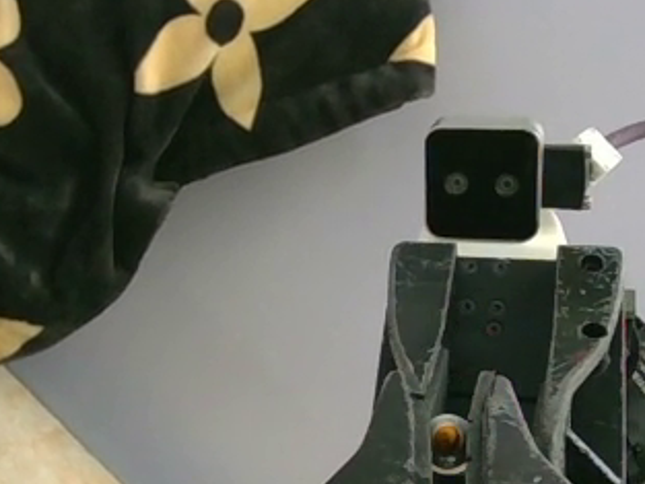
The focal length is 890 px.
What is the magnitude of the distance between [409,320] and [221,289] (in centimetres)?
62.1

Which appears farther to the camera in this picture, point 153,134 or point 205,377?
point 205,377

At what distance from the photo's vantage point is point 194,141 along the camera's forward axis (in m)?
0.701

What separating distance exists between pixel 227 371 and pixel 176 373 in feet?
0.168

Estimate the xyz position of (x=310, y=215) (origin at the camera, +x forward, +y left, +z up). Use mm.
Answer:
(848, 9, 24)

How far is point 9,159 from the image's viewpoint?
0.661 meters

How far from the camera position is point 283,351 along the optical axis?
34.00 inches

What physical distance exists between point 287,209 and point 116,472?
299mm

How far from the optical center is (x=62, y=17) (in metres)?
0.653

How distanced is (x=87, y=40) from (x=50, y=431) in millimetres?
356

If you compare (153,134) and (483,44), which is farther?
(483,44)

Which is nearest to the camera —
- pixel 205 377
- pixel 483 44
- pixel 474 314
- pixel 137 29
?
pixel 474 314

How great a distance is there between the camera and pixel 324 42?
693 millimetres

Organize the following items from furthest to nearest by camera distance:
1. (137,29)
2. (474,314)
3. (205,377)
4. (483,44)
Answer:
(205,377) → (483,44) → (137,29) → (474,314)

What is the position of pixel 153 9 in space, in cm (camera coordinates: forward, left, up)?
(65.7, 11.6, 16.3)

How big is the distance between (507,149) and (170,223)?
60.1 centimetres

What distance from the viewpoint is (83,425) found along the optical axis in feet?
2.904

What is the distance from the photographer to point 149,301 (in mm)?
888

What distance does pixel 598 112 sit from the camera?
0.779 meters

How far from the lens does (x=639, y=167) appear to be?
30.47 inches

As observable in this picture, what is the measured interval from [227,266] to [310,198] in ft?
0.339

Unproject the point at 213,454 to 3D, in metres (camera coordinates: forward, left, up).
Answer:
(0.887, 0.104, -0.208)
